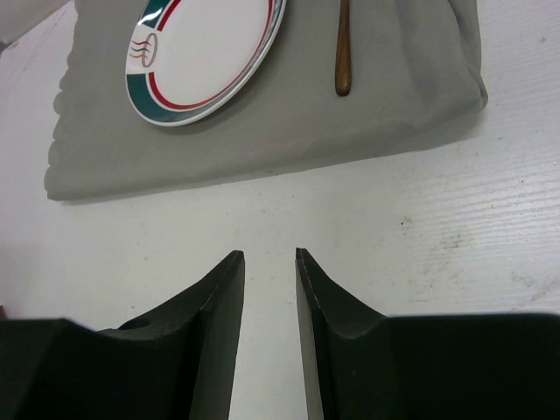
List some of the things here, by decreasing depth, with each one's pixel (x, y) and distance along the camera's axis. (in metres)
1. white oval plate: [186, 59], 0.345 m
2. brown wooden utensil: [343, 68], 0.246 m
3. gray cloth: [416, 63], 0.213 m

